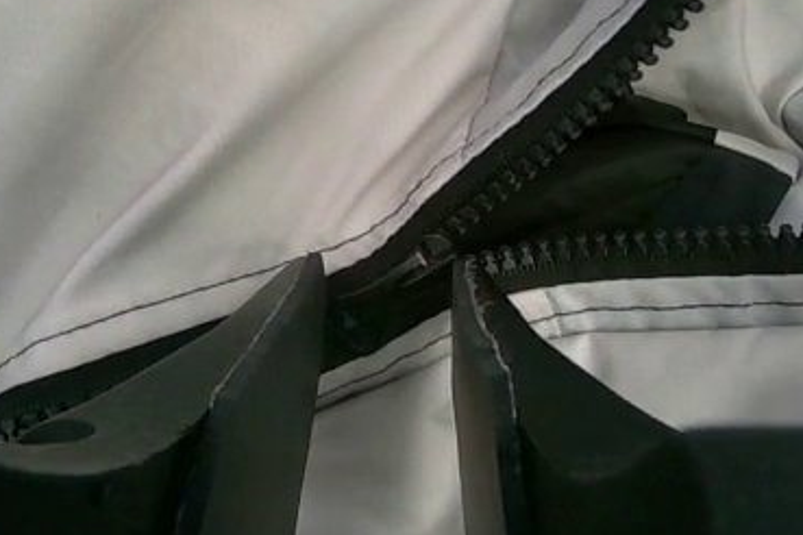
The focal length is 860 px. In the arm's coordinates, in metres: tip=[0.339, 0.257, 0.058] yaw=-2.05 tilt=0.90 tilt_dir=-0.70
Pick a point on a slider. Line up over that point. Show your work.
Slider: at (405, 266)
Where the gripper would land: (380, 278)
Offset right in the picture ≈ 0.004 m
Offset up in the picture ≈ 0.002 m
Picture right, in the arm's axes = (cos(yaw), sin(yaw)) = (cos(-2.05), sin(-2.05)) = (-0.461, -0.887)
Picture up, in the arm's axes = (-sin(yaw), cos(yaw)) = (0.887, -0.461)
Move = offset right × picture right + offset up × picture up = 0.004 × (-0.461, -0.887) + 0.002 × (0.887, -0.461) = (0.000, -0.004) m
Goal = tip + move = (0.339, 0.257) + (0.000, -0.004) = (0.339, 0.253) m
Distance to move = √(0.000² + (-0.004)²) = 0.004 m
Lined up before moving (within 0.02 m)? 0.004 < 0.02, so yes
